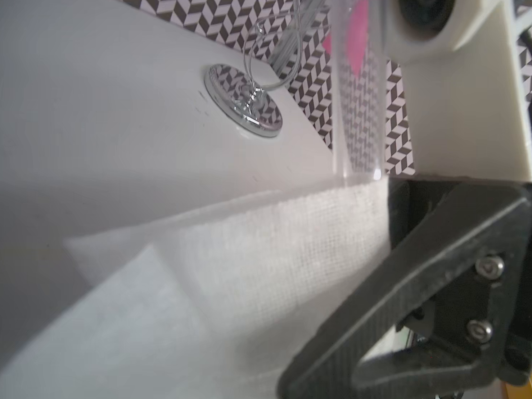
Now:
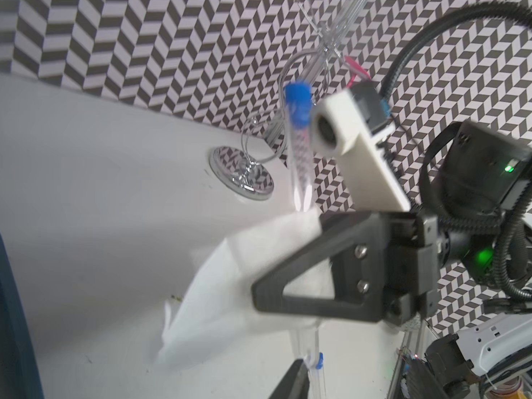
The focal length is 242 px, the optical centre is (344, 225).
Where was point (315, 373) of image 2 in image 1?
hidden
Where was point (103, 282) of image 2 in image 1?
[67, 222]
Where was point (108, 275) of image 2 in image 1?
[75, 213]
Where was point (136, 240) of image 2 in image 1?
[112, 170]
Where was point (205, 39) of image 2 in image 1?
out of view
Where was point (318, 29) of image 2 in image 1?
out of view
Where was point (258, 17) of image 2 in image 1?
out of view
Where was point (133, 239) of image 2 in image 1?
[108, 169]
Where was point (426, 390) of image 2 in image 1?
on the gripper
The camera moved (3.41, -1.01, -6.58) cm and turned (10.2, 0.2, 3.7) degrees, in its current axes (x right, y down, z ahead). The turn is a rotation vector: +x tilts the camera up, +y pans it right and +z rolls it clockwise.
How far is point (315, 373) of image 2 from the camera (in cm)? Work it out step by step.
Same point in image 1: hidden, so can't triangulate
Depth by eye ≈ 35.9 cm
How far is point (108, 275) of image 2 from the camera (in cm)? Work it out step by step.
Same point in image 1: (75, 213)
Lens distortion: small
Corrected for the turn = (75, 213) rotated by (-10.2, -0.2, -3.7) degrees = (71, 274)
Shift in x = 71 - 108 = -37 px
Pixels from centre = 71 - 344 = -273 px
Depth = (focal length * move right - pixels from centre * move ahead) / shift = (242 * 3.41 - (-273) * (-6.58)) / (-37) = (825.22 - 1796.34) / (-37) = -971.12 / (-37) = 26.2 cm
